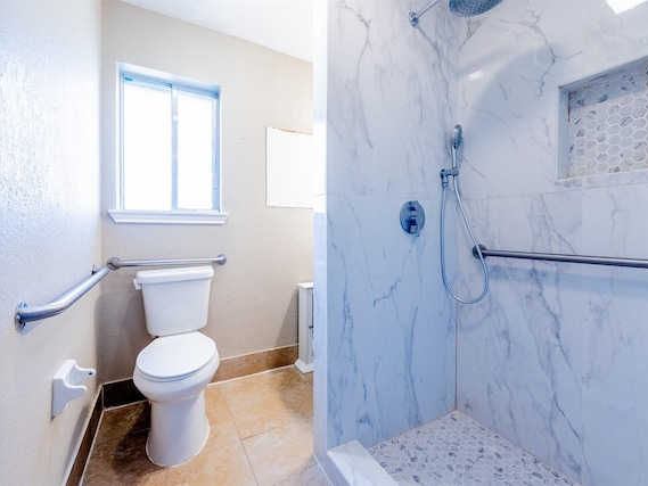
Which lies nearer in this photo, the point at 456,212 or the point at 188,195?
the point at 456,212

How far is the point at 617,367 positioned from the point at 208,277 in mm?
1939

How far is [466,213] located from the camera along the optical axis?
1509 mm

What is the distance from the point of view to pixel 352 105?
124cm

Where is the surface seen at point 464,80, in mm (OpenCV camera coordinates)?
(751, -873, 1516)

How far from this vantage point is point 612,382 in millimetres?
1024

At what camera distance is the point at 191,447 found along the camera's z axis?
1.34 m

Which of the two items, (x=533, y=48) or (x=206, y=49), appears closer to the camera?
(x=533, y=48)

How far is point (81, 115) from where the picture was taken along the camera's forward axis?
127cm

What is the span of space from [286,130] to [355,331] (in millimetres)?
1619

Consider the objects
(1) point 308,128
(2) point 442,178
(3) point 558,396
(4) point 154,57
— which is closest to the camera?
(3) point 558,396

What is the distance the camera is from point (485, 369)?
143 cm

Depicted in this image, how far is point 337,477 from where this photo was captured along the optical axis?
114 cm

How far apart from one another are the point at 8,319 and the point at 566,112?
1.96 m

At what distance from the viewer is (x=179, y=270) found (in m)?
1.74

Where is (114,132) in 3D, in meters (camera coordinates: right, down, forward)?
(-1.24, -0.66, 1.70)

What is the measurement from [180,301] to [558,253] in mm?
1911

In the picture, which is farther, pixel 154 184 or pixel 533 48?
pixel 154 184

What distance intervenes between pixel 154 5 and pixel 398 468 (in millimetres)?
2784

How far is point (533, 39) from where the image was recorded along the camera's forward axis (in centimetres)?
123

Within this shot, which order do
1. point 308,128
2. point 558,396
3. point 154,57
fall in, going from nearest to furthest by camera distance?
point 558,396
point 154,57
point 308,128

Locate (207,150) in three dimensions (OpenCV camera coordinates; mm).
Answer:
(-843, -671, 2077)

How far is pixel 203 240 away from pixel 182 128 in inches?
32.3
